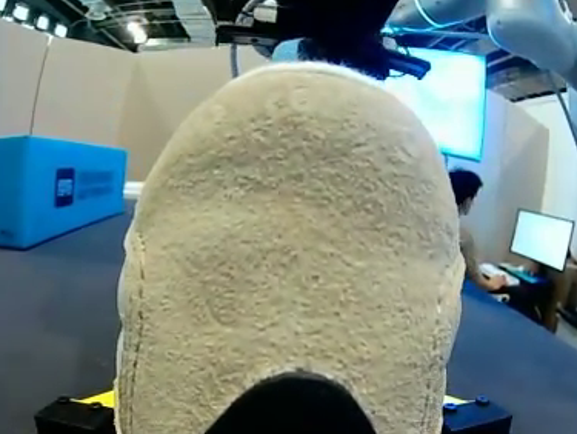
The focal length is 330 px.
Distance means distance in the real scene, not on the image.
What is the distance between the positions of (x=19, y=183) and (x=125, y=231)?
21.2 centimetres

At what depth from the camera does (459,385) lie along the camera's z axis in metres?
0.172

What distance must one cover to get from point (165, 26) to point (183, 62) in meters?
3.169

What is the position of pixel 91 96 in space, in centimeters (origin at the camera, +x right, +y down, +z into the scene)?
(-151.3, -100.3, 209.7)

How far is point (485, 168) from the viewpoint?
2.083m

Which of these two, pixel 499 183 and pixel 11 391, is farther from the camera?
pixel 499 183

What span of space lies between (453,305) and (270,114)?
0.180ft

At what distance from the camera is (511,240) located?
7.366 feet

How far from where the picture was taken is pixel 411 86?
1.736 m

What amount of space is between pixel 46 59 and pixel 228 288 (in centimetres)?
265.3

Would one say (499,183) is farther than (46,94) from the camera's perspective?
Yes

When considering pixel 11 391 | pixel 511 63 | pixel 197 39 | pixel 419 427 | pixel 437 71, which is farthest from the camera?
pixel 197 39

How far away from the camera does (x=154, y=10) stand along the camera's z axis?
13.681 feet

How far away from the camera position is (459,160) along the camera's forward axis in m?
1.852

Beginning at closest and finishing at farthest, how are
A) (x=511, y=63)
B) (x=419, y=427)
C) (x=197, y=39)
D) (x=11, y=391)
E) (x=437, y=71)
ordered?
(x=419, y=427) < (x=11, y=391) < (x=437, y=71) < (x=511, y=63) < (x=197, y=39)

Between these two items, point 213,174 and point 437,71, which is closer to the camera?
point 213,174

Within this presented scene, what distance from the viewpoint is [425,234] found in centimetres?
6.4

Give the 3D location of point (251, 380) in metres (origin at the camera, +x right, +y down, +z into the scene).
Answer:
(-0.006, 0.028, 0.051)

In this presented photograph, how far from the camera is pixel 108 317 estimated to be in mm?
200

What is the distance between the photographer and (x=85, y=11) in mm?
3557

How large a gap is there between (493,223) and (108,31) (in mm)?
5772

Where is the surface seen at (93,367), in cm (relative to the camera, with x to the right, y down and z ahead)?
(-10.7, 7.9, 14.0)

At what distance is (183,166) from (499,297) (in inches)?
83.04
